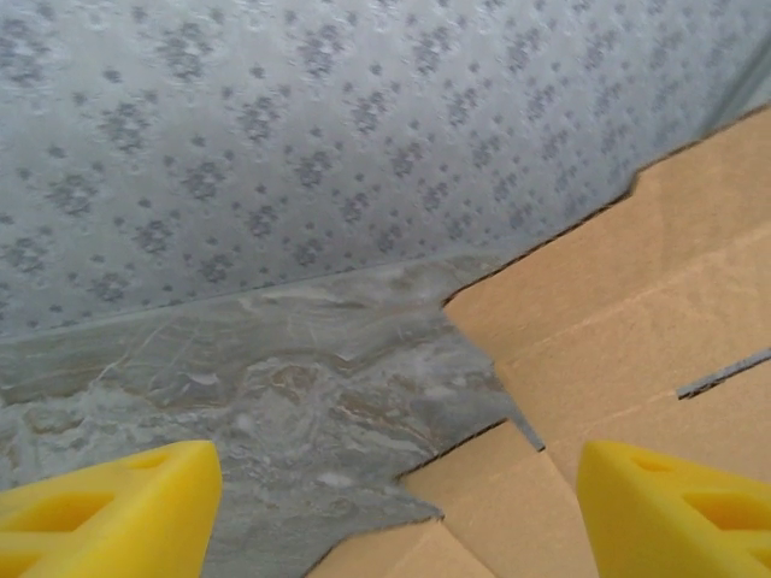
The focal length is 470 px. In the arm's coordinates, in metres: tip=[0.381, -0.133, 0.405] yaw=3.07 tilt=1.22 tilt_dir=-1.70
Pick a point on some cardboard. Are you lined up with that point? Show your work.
Cardboard: at (646, 301)
Spot straight below the gripper: below the picture
Error right in the picture ≈ 0.077 m
Error up in the picture ≈ 0.058 m
Picture right, in the arm's axes = (cos(yaw), sin(yaw)) = (cos(3.07), sin(3.07)) = (-0.997, 0.072)
Picture up, in the arm's axes = (-sin(yaw), cos(yaw)) = (-0.072, -0.997)
Move = error right · picture right + error up · picture up = 0.077 · (-0.997, 0.072) + 0.058 · (-0.072, -0.997) = (-0.081, -0.052) m
New position = tip + move = (0.381, -0.133) + (-0.081, -0.052) = (0.300, -0.185) m
Distance to move = √((-0.081)² + (-0.052)²) = 0.096 m
Lined up (within 0.02 m)? 0.096 ≥ 0.02, so no
